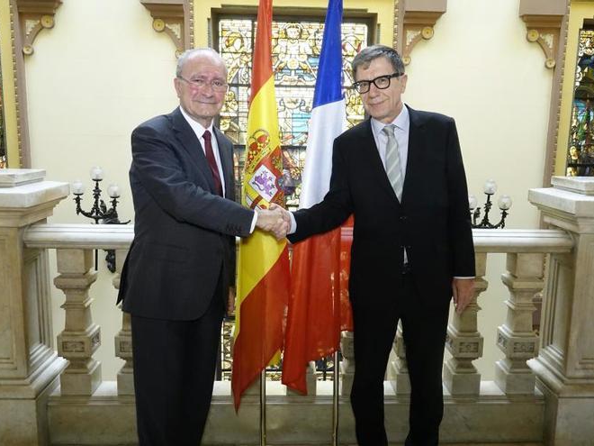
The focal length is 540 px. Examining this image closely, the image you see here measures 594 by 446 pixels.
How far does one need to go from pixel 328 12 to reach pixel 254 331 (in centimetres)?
140

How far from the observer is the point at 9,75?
20.0 ft

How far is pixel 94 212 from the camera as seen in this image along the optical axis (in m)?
5.75

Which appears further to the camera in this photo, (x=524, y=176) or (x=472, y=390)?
(x=524, y=176)

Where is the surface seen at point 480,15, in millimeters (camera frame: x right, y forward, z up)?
(2095, 6200, 2367)

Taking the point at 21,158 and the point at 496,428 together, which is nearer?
the point at 496,428

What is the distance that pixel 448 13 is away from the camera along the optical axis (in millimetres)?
6182

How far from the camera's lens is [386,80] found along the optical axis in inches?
75.8

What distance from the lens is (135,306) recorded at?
6.18ft

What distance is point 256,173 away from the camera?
2.24 metres

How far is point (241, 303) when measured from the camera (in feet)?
7.21

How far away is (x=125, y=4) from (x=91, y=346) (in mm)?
4832

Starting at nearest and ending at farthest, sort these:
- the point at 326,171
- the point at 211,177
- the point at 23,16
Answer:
the point at 211,177 < the point at 326,171 < the point at 23,16

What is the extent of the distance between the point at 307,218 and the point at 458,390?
1084 mm

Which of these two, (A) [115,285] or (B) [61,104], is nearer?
(A) [115,285]

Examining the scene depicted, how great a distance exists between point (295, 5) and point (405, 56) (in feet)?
4.45

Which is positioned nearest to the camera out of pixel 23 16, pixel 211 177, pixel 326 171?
pixel 211 177

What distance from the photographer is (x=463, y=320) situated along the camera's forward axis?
2.41 m

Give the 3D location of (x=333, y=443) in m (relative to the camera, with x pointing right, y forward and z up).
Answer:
(0.15, 2.27, -0.92)

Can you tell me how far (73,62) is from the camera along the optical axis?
6156 mm

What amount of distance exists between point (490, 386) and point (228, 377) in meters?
4.31

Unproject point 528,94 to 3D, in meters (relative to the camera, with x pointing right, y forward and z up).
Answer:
(2.73, 6.38, 1.52)

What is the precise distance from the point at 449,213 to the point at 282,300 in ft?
2.48
